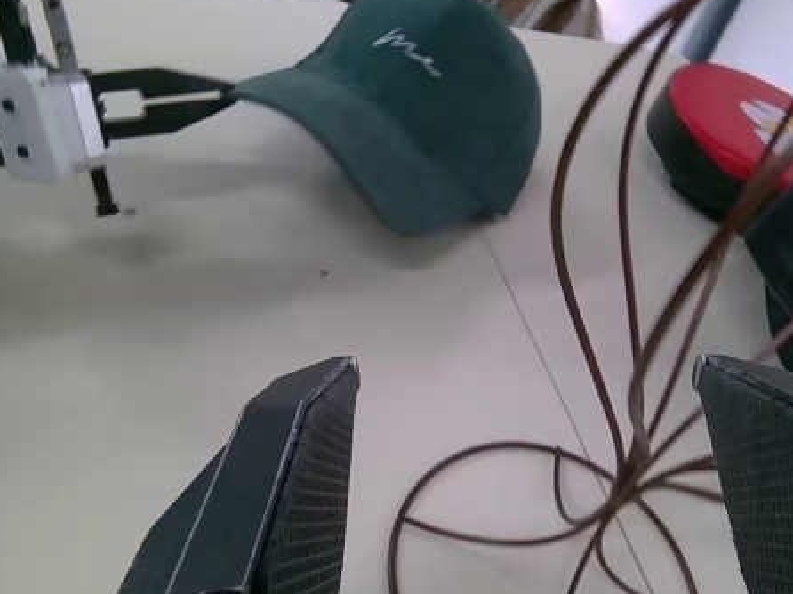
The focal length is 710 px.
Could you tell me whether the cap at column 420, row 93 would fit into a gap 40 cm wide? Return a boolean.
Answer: true
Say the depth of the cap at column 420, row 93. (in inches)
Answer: Maybe 18.3 in.
